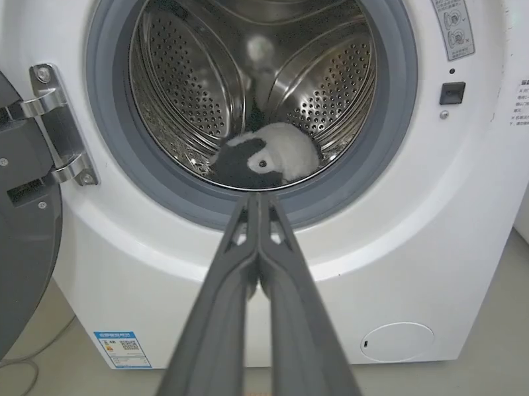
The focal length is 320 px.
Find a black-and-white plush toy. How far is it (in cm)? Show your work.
Position in the image: (278, 163)
Endpoints: (211, 176), (313, 142)
Size in pixels = √((313 - 211)² + (176 - 142)²) = 108 px
Physical size ≈ 15.7 cm
Depth = focal length × physical size / size in pixels = 320 × 15.7 / 108 = 46.5 cm
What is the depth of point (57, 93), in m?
0.331
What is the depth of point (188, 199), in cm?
41.4
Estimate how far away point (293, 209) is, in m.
0.411
